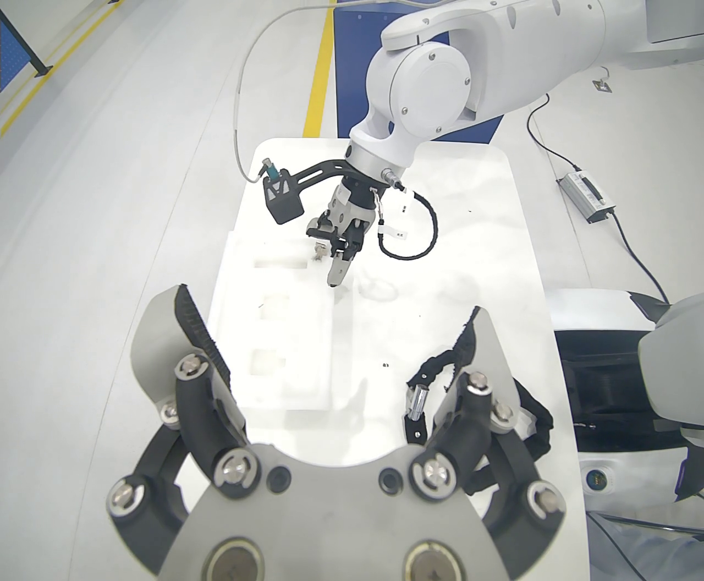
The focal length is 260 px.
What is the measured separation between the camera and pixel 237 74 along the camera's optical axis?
1.779m

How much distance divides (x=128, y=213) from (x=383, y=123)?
5.149ft

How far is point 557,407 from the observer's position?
1.277 feet

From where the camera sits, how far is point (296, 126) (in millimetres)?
1548

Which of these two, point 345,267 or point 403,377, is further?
point 403,377

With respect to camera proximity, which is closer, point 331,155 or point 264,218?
point 264,218

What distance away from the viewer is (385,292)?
1.559 ft

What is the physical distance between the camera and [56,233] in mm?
1309

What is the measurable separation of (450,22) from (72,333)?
1594 mm

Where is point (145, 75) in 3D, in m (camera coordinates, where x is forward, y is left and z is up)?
(1.851, 1.458, 1.681)

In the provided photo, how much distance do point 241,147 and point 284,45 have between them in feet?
3.790

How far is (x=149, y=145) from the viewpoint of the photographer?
60.19 inches

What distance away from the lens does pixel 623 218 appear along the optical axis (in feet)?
4.144

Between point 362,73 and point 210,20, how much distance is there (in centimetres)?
278.2

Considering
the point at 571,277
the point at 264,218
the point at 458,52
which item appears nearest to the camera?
the point at 458,52

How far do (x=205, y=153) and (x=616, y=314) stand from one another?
6.394 feet

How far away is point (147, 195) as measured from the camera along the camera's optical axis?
1376 mm

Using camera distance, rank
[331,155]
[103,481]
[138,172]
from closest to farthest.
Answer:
[331,155] < [103,481] < [138,172]

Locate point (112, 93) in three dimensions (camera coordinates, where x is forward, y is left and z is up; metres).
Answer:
(1.787, 1.666, 1.503)

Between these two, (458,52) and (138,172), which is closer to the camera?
(458,52)

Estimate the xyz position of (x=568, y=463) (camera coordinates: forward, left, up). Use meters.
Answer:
(0.357, -0.340, -0.246)

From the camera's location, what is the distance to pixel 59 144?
1600mm

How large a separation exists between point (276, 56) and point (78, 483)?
2.697 m
